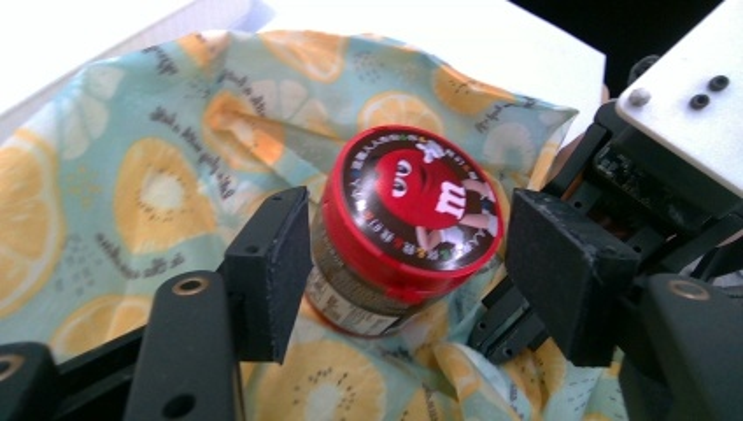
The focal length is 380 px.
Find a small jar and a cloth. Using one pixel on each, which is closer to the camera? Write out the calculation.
Small jar: pixel (405, 235), depth ≈ 12.1 cm
Cloth: pixel (205, 121), depth ≈ 16.4 cm
Depths: 12.1 < 16.4
Closer to the camera: small jar
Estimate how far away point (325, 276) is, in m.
0.145
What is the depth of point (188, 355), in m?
0.054
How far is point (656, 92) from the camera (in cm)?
11.3
